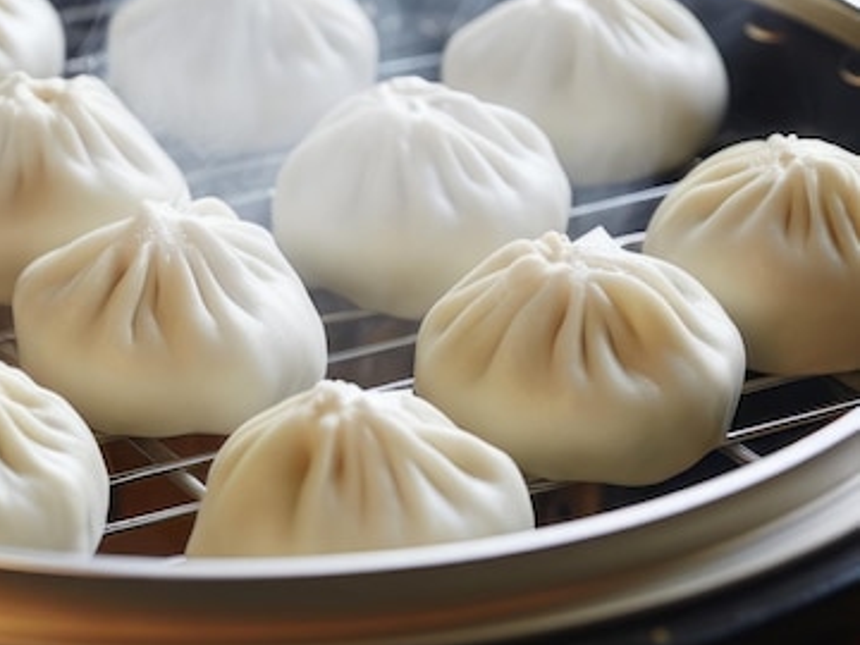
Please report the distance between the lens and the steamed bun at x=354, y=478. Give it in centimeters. 62.4 centimeters
